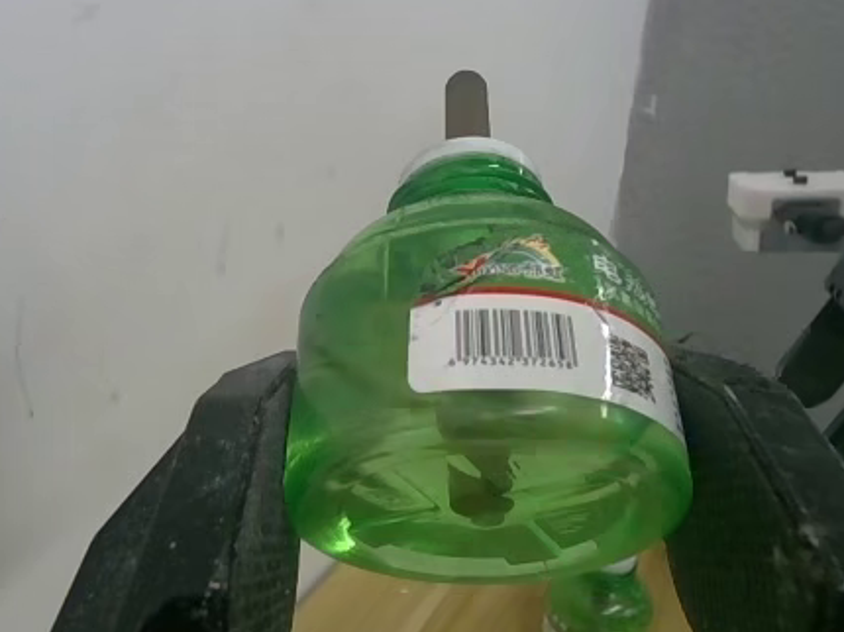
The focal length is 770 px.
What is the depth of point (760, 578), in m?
0.067
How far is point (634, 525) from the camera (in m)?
0.082
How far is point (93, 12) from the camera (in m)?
0.234
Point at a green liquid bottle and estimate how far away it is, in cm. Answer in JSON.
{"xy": [487, 413], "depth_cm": 7.0}
